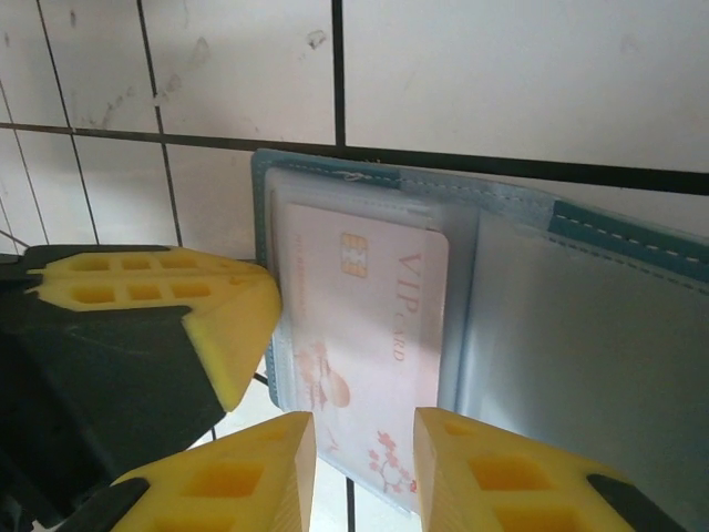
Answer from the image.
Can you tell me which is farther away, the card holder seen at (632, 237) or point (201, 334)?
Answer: point (201, 334)
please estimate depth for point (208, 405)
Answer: ~4.7 inches
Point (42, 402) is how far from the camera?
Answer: ~4.0 inches
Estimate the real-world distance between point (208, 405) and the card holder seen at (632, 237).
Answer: ~4.3 inches
